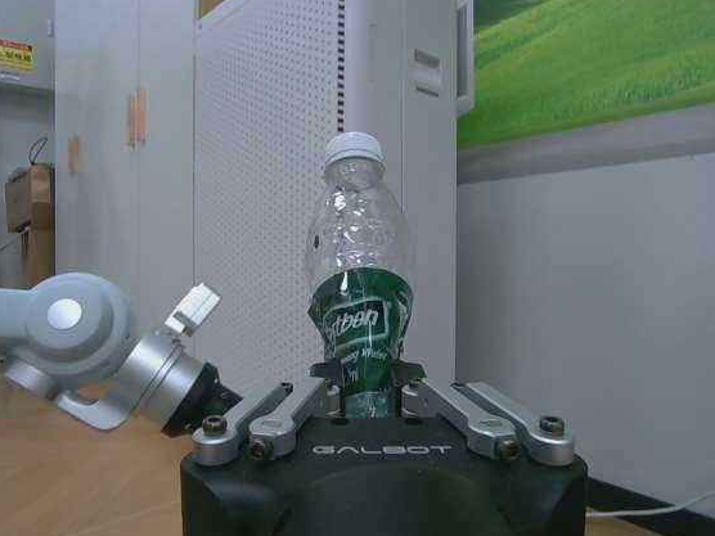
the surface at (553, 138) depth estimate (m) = 1.1
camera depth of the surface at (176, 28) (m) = 1.3
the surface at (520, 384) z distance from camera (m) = 1.1
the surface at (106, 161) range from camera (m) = 1.8
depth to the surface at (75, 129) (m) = 2.1
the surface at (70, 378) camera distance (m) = 0.4
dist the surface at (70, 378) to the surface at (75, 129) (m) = 2.1
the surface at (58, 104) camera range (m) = 2.3
